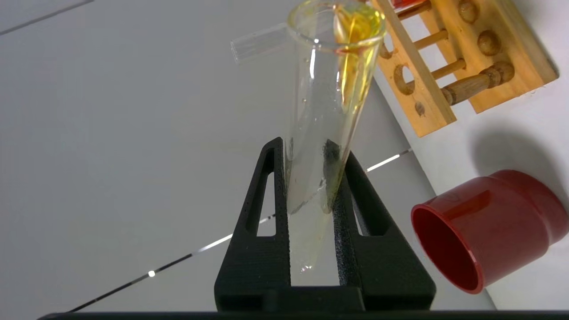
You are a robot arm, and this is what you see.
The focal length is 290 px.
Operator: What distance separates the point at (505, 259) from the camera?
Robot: It's about 8.5 inches away.
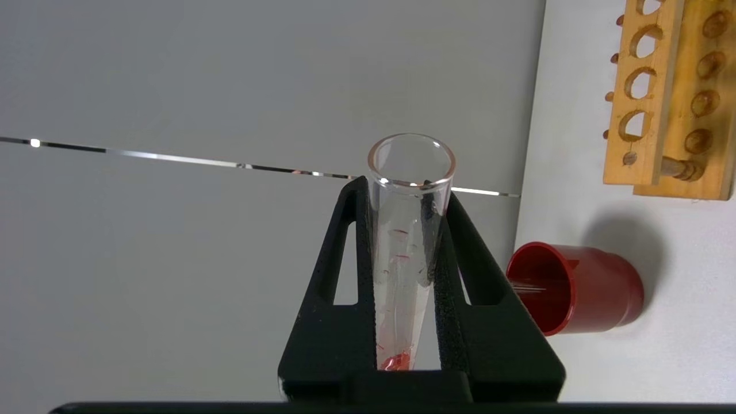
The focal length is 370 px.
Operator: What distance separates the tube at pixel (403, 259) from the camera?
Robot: It's about 4.3 inches away.
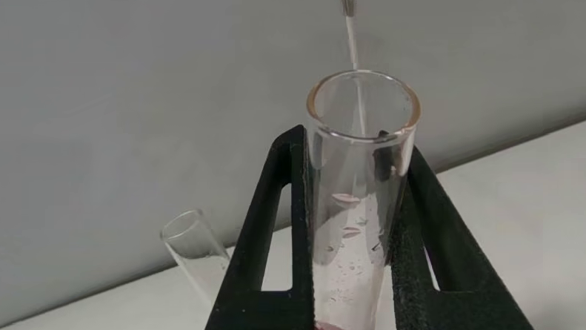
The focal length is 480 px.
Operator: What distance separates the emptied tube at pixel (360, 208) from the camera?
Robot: It's about 4.1 inches away.
